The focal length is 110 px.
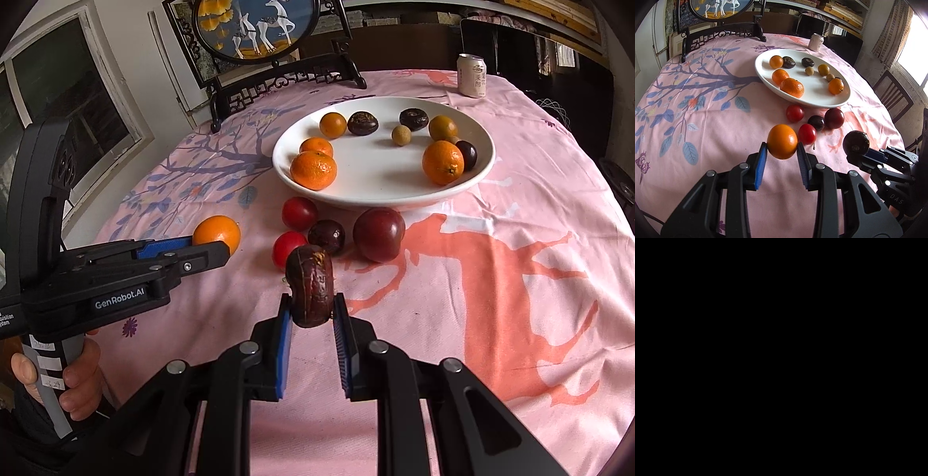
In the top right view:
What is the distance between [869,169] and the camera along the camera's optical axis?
0.09 metres

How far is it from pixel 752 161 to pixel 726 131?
0.10 meters

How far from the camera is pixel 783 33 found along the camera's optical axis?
3.148 feet

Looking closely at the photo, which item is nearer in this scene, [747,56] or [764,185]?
[764,185]

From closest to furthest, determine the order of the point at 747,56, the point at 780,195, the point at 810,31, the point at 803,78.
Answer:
the point at 780,195, the point at 803,78, the point at 747,56, the point at 810,31

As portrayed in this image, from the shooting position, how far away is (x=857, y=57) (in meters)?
1.18

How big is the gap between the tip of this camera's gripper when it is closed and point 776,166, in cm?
3.9

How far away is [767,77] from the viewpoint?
0.813 feet

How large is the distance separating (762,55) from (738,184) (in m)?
0.29

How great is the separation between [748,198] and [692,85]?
268mm

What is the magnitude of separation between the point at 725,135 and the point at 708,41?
1.536ft

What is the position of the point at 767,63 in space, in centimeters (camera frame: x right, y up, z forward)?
(-3.8, 14.0, 27.5)

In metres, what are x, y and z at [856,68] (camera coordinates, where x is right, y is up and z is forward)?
(1.107, 0.702, 1.284)

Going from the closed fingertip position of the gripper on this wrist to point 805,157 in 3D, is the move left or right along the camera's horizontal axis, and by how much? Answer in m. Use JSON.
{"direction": "right", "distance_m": 0.021}

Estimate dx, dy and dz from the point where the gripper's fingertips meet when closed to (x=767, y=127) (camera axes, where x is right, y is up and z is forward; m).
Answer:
(-0.023, 0.017, 0.052)

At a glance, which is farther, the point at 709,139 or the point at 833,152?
the point at 833,152

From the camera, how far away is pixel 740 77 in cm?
24.3

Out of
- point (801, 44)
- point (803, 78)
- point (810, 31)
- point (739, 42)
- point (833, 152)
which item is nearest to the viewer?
point (833, 152)

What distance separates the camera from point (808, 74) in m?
0.29

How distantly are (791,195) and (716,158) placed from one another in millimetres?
115

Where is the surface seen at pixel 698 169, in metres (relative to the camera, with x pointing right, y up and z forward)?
(-0.117, -0.076, 0.115)

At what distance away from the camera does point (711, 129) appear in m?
0.16

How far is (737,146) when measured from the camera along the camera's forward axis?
0.15m

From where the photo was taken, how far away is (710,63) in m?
0.27

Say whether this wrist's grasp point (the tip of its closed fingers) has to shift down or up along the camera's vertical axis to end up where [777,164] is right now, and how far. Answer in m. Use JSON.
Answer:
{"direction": "down", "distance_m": 0.033}

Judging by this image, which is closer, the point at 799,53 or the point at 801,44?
the point at 799,53

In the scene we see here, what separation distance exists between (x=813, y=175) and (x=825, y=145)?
12.2 cm
